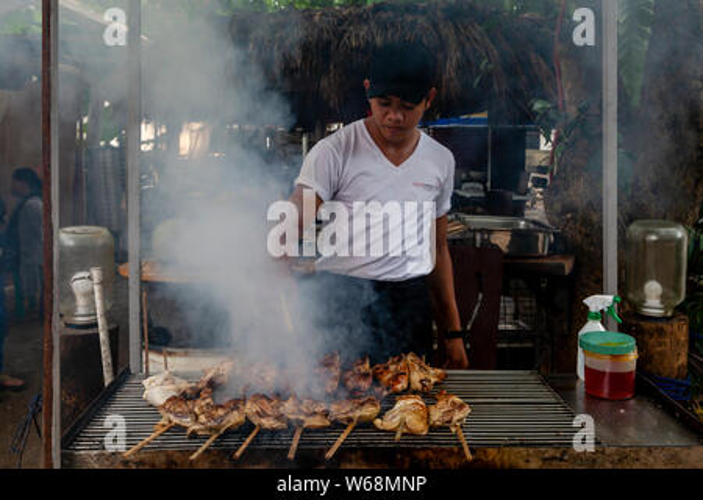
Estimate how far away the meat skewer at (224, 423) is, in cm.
204.7
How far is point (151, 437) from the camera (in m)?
1.963
